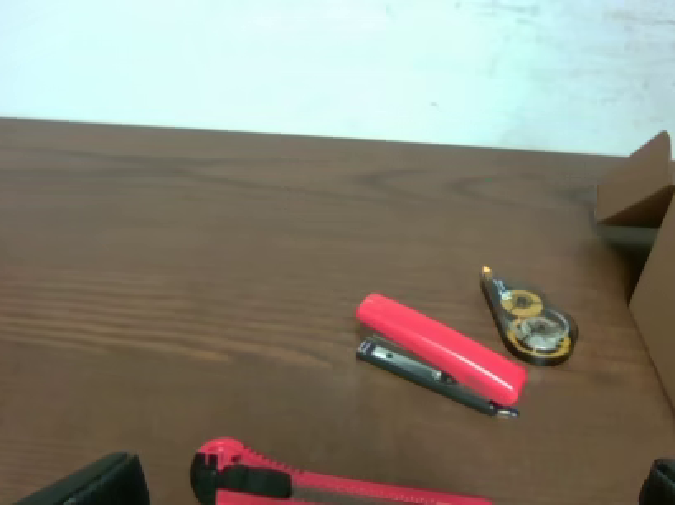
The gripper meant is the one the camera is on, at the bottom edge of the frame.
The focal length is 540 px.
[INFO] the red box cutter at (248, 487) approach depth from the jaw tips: 11 cm
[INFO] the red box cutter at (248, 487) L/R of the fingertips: Left
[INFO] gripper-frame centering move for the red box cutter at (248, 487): Left 6 cm / down 11 cm
